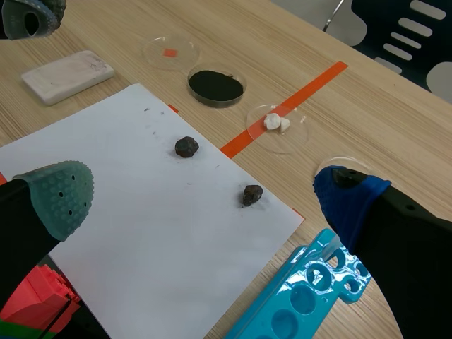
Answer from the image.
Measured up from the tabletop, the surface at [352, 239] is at 19 centimeters.
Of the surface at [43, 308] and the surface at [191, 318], the surface at [43, 308] is higher.
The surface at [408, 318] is 20 centimeters above the tabletop.
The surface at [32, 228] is 19 centimeters above the tabletop.
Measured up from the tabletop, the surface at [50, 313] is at 3 centimeters.
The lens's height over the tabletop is 28 centimeters.
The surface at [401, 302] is 20 centimeters above the tabletop.
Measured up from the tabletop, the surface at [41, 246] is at 18 centimeters.
